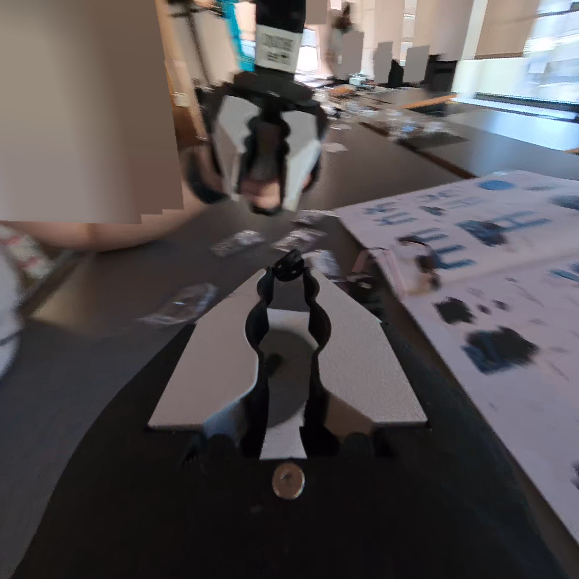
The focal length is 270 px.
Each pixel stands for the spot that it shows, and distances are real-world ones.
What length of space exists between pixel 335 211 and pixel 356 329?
0.331 metres

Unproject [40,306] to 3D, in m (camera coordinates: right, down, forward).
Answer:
(-0.295, 0.021, 0.323)

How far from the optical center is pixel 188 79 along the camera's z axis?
355.9 centimetres

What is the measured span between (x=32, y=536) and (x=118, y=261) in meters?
0.307

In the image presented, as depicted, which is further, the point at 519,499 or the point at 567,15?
the point at 567,15

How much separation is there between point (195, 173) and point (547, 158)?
525 mm

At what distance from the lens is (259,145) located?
236 millimetres

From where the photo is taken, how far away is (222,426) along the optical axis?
0.065m

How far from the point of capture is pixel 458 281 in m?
0.240

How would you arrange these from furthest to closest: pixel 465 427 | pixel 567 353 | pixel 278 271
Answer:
pixel 567 353 → pixel 278 271 → pixel 465 427

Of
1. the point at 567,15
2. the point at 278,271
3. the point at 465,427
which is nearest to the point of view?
the point at 465,427

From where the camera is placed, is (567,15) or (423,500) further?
(567,15)

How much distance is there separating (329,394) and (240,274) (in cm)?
25.1

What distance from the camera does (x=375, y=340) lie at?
0.283 ft

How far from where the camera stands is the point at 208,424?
6.3 cm

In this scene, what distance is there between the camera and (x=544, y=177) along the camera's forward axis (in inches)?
14.44

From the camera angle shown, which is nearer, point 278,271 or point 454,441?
point 454,441

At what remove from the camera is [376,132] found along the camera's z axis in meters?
0.709

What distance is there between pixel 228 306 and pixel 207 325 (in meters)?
0.013

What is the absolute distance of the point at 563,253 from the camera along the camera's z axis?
0.244 metres

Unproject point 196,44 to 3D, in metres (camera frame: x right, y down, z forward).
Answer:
(-1.680, -4.436, 4.976)

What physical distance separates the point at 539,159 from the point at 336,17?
6.574 meters

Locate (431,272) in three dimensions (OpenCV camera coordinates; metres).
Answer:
(0.132, -0.016, 0.249)
